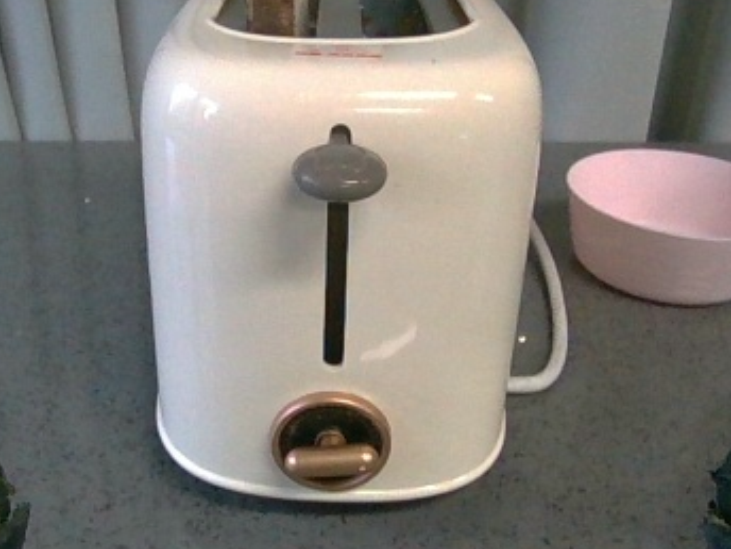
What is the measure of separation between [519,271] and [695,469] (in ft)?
0.42

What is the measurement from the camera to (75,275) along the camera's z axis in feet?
1.46

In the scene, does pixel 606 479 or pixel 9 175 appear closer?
pixel 606 479

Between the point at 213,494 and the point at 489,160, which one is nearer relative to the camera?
the point at 489,160

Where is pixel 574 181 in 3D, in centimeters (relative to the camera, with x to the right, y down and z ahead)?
(11.5, -5.1, 48.5)

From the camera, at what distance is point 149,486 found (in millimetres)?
308

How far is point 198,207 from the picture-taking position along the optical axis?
0.24 meters

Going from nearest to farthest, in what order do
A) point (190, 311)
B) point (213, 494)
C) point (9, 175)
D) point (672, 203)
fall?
point (190, 311) → point (213, 494) → point (672, 203) → point (9, 175)

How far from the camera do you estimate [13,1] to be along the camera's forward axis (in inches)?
22.17

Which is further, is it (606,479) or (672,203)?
(672,203)

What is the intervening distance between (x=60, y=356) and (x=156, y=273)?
14.2 cm

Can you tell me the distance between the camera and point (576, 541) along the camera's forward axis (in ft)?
0.99

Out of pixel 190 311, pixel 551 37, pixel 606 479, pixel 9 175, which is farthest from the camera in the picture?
pixel 551 37

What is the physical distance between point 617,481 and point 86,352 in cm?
23.3

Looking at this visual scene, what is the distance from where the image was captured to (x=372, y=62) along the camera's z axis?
0.23m

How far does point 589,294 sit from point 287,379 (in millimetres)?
239

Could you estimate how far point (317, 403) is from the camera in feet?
0.86

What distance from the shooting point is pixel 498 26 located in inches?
11.01

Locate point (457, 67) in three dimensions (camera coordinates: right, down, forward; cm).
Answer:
(2.5, -5.6, 23.6)

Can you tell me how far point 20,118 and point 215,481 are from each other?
436 mm

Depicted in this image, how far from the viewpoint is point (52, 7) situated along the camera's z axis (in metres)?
0.58

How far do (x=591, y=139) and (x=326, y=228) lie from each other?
478 mm

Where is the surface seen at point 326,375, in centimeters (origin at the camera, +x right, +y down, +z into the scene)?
(-1.2, 3.1, 26.2)
